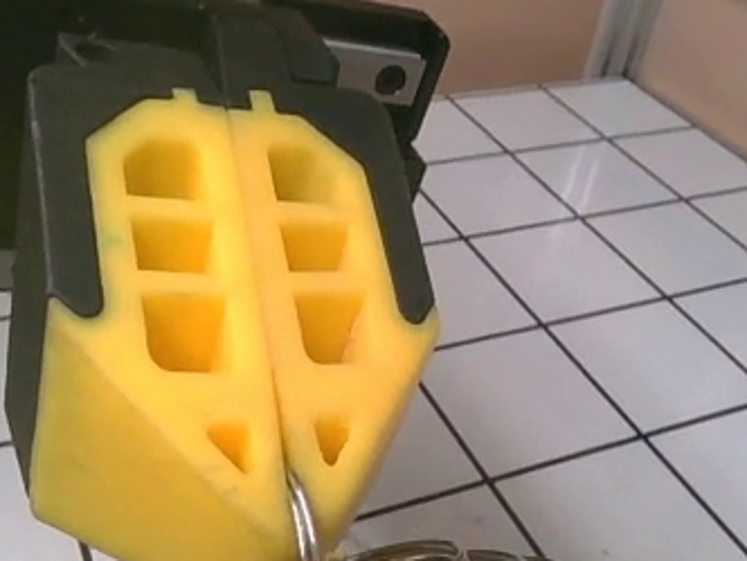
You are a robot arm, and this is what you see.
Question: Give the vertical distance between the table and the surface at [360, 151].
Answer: 27.7 cm

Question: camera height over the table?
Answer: 33.7 cm

